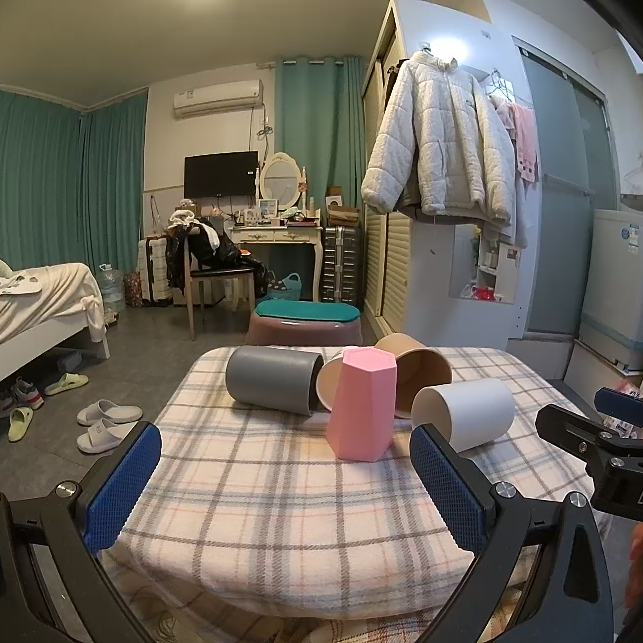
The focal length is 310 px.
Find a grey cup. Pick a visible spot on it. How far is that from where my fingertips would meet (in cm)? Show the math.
Where the fingertips would meet: pixel (284, 417), depth ≈ 13.1 cm
Grey cup: pixel (274, 379), depth ≈ 32.4 cm
Forward = object depth - fingertip depth = 32.4 - 13.1 = 19.3 cm
Right of the fingertips ≈ -1.1 cm
Down from the fingertips ≈ 0.9 cm
Total distance = √(forward² + right² + down²) = √(19.3² + (-1.1)² + 0.9²) = 19.4 cm
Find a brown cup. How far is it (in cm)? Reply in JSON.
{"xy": [416, 369], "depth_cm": 37.2}
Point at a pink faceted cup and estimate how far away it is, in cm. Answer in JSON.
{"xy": [362, 404], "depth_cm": 25.2}
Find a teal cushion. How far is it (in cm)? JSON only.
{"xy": [307, 311], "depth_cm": 90.4}
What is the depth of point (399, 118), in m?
0.834
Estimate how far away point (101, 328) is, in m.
1.509
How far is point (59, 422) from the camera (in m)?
1.031
